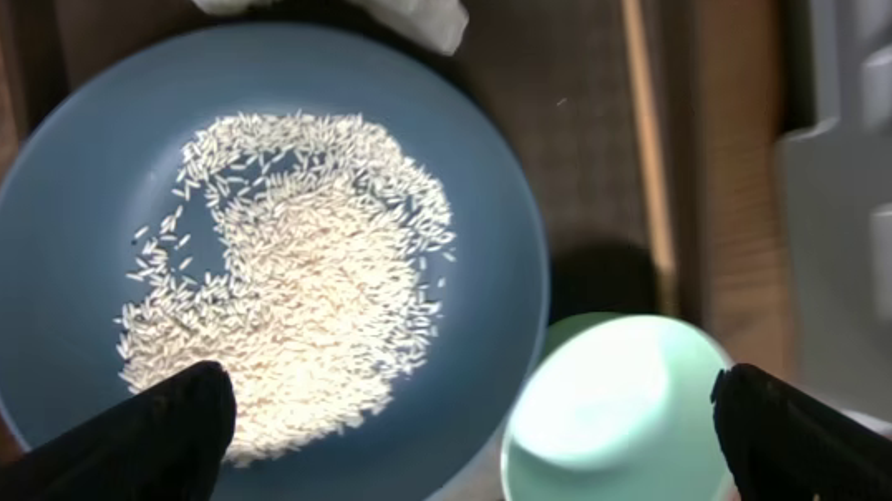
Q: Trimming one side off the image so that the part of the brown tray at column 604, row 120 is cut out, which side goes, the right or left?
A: right
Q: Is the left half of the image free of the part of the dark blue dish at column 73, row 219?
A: no
